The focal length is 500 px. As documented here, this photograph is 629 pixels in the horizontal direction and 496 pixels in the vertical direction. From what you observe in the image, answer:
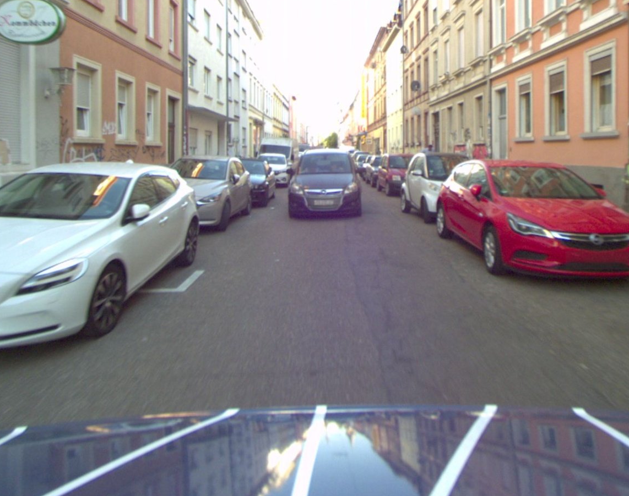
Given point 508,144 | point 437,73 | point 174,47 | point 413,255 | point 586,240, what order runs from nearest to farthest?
1. point 586,240
2. point 413,255
3. point 508,144
4. point 174,47
5. point 437,73

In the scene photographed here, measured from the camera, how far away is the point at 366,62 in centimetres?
6814

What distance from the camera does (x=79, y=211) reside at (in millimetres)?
5953

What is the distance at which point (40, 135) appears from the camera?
9.72 metres

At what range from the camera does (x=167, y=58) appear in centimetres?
1683

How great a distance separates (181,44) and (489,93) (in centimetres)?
1190

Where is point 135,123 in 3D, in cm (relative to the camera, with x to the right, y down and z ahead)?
(-525, -366, 1432)

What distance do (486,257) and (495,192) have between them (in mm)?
905

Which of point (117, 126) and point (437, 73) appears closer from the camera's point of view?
point (117, 126)

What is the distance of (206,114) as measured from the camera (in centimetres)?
2126

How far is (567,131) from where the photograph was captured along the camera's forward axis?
12589mm

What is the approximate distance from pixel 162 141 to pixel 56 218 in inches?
458

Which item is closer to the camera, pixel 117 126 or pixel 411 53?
pixel 117 126

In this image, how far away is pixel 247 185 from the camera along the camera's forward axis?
1222 centimetres

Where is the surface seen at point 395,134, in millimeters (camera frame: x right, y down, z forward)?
(7361, -10382, 44609)

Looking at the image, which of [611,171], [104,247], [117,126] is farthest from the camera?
[117,126]

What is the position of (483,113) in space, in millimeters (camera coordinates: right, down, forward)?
(6696, -5320, 19134)

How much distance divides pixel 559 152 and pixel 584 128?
138cm

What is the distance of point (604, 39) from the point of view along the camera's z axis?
1050 centimetres

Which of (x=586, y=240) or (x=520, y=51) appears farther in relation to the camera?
(x=520, y=51)

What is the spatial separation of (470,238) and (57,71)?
28.8 ft

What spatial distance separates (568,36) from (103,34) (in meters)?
11.8

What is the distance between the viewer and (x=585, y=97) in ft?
37.8
